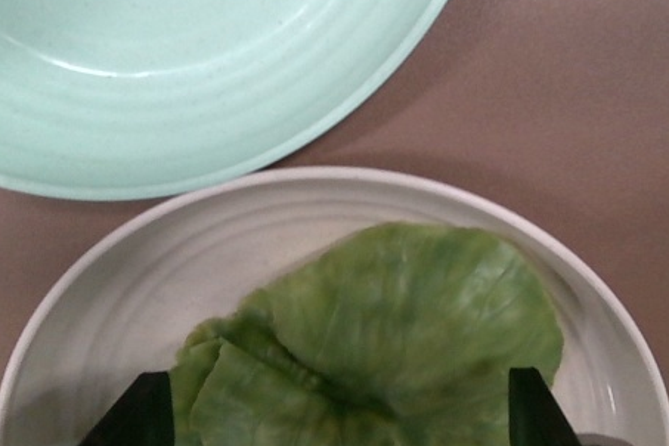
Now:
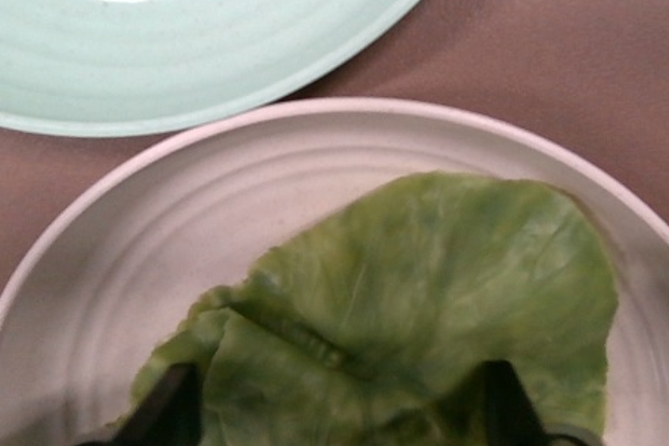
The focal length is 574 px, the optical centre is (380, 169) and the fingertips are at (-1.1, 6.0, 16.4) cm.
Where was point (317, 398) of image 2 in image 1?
[296, 417]
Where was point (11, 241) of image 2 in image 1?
[27, 278]
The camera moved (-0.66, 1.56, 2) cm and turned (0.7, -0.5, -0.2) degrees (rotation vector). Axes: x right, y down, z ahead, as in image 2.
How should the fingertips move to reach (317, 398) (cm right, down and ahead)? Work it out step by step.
Match in image 1: (296, 417)
Lens distortion: small
With the camera's turn undone = (296, 417) rotated by (-0.7, 0.5, 0.2) degrees = (300, 425)
Parallax in y = 425 - 398 = 27 px
Pixels from centre = 425 - 169 = 256 px
Depth = (focal length × move down - pixels from centre × move ahead) / parallax = (574 × 1.56 - 256 × 2) / 27 = (895.44 - 512) / 27 = 383.44 / 27 = 14.2 cm
Right of the camera = (x - centre x) × depth / focal length = (317 - 380) × 14.2 / 574 = -1.6 cm
Down from the camera = (y - centre y) × depth / focal length = (398 - 169) × 14.2 / 574 = 5.7 cm
Offset = (right, down, depth) - fingertips = (-1.6, 5.7, 14.2) - (-1.1, 6.0, 16.4) = (-0.5, -0.3, -2.2) cm
Would the fingertips close on that exact spot? yes
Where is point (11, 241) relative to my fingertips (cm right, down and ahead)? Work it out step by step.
Match in image 1: (27, 278)
Lens distortion: small
With the camera's turn undone = (27, 278) rotated by (-0.7, 0.5, 0.2) degrees = (33, 283)
Parallax in y = 283 - 241 = 42 px
Pixels from centre = 283 - 169 = 114 px
Depth = (focal length × move down - pixels from centre × move ahead) / parallax = (574 × 1.56 - 114 × 2) / 42 = (895.44 - 228) / 42 = 667.44 / 42 = 15.9 cm
Right of the camera ≈ -10.4 cm
Down from the camera ≈ 2.0 cm
Offset = (right, down, depth) - fingertips = (-10.4, 2.0, 15.9) - (-1.1, 6.0, 16.4) = (-9.3, -4.0, -0.5) cm
Would the fingertips close on that exact spot? no
